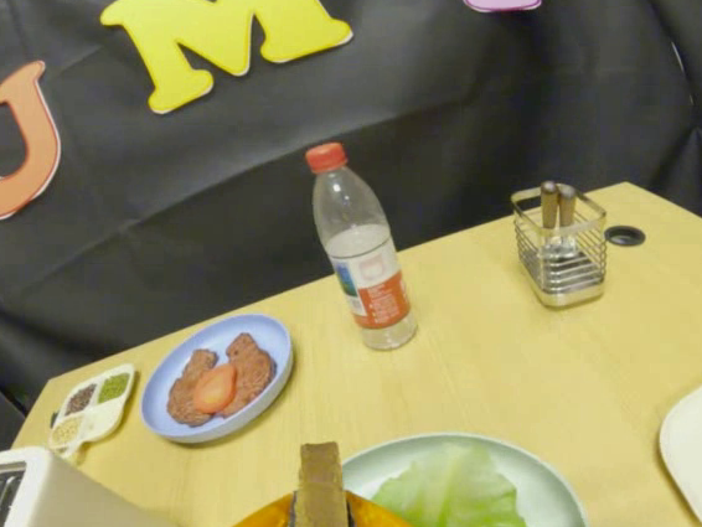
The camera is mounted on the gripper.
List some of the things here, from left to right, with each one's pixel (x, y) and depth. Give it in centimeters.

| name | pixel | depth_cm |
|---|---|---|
| brown meat patty | [180, 401] | 43.4 |
| brown meat patty | [254, 368] | 44.3 |
| blue plate | [268, 332] | 49.7 |
| clear plastic bottle | [354, 230] | 33.3 |
| metal wire basket | [566, 265] | 35.7 |

